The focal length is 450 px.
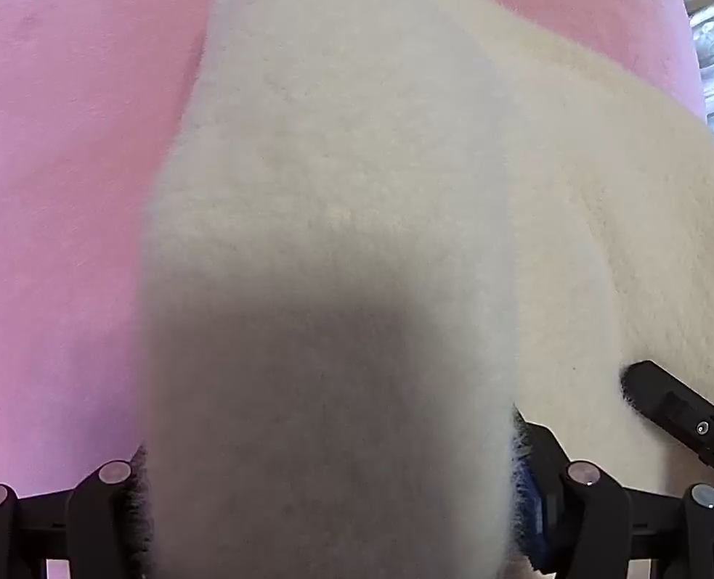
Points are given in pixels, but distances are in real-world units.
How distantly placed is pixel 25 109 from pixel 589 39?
462 mm

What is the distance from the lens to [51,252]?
184 millimetres

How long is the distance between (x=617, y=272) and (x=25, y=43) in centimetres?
33.7

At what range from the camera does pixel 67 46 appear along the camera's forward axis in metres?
0.19

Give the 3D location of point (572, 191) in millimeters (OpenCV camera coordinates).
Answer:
(96, -43, 180)

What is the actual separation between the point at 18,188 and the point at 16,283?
0.05 metres

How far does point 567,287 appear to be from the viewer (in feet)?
0.54

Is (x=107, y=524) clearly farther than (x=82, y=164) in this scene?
No

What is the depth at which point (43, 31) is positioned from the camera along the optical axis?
181mm

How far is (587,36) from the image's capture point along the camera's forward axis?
0.34 meters

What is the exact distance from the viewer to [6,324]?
174mm

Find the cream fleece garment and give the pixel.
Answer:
(346, 142)

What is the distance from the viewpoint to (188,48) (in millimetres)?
211

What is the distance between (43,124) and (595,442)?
30.0cm

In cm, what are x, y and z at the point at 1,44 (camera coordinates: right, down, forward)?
(-20.9, -14.3, 17.2)

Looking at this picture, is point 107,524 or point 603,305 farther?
point 603,305

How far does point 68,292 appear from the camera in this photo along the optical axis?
0.611ft

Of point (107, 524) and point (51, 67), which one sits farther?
point (51, 67)
